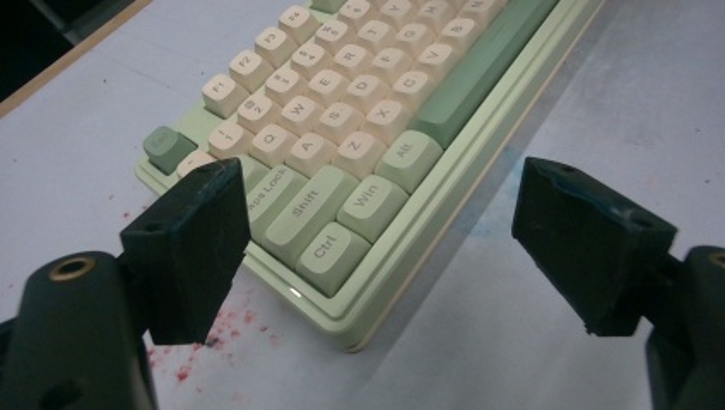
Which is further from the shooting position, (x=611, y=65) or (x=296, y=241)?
(x=611, y=65)

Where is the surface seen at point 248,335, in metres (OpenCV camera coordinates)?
(-0.046, 0.052, 0.148)

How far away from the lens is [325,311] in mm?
121

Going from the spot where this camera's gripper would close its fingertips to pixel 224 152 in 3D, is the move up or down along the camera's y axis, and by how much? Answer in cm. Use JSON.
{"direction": "up", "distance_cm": 1.8}

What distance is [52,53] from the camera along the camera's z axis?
1.310m

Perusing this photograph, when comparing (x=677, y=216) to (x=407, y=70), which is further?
(x=407, y=70)

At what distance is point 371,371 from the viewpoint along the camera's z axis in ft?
0.419

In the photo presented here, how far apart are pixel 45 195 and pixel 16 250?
0.040 m

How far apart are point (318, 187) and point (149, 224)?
0.239ft

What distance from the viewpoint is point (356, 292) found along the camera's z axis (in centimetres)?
12.2

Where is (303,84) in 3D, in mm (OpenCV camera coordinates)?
(-28, -57, 175)

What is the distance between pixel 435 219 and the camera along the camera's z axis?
0.445 ft

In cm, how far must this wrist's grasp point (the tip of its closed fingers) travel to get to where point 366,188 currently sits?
2.7

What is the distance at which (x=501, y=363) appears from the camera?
4.66 inches

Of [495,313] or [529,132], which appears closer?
[495,313]

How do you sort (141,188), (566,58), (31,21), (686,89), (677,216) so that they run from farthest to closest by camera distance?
(31,21)
(141,188)
(566,58)
(686,89)
(677,216)

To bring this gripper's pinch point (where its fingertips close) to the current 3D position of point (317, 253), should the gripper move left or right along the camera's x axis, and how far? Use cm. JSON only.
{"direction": "left", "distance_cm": 2.0}

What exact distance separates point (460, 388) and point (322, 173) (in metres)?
0.089

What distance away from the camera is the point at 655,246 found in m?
0.070

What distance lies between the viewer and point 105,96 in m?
0.291

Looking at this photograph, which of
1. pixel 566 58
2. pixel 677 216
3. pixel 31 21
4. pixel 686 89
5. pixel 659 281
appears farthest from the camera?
pixel 31 21

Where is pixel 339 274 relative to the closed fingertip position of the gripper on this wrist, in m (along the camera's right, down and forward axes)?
(-0.013, 0.027, 0.015)

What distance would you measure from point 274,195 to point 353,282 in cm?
4.7

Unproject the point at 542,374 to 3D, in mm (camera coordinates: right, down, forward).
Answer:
(55, 52, 113)

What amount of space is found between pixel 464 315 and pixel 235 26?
279 millimetres

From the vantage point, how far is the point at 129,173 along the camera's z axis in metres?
0.228

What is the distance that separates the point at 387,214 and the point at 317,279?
0.033 metres
